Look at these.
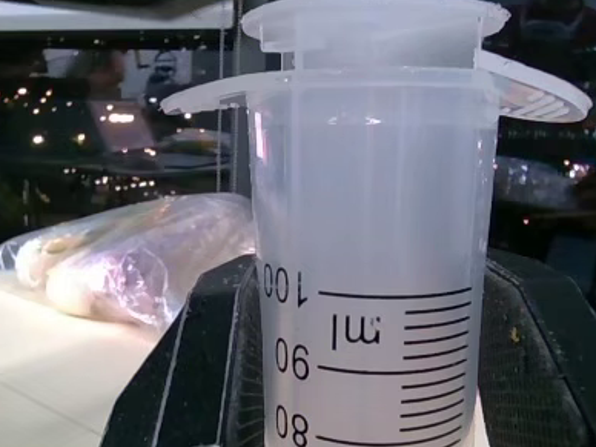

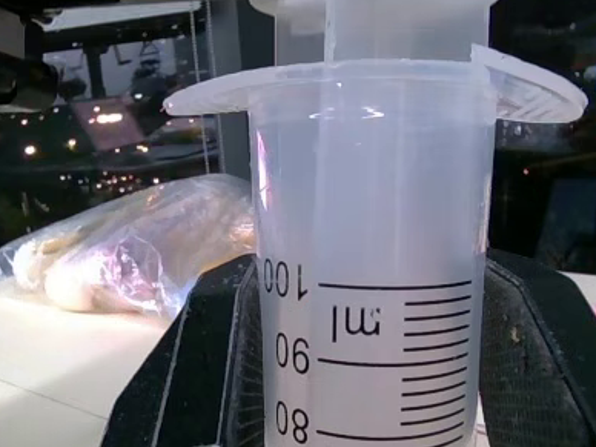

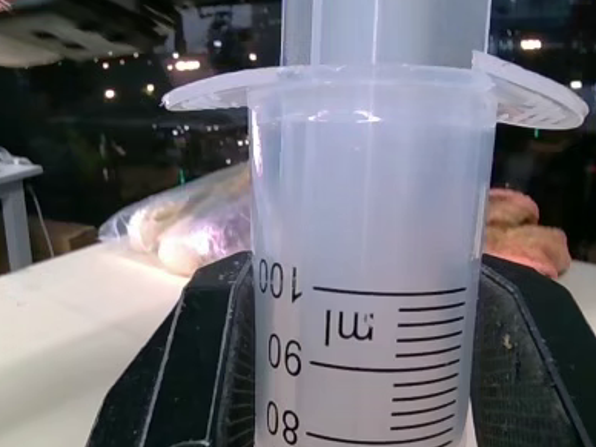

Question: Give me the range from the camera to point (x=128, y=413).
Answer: 2.5 inches.

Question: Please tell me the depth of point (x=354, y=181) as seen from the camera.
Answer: 3.1 inches.

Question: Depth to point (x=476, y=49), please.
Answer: 3.4 inches.

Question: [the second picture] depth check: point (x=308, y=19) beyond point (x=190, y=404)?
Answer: Yes.

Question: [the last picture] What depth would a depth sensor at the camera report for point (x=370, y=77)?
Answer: 3.1 inches.

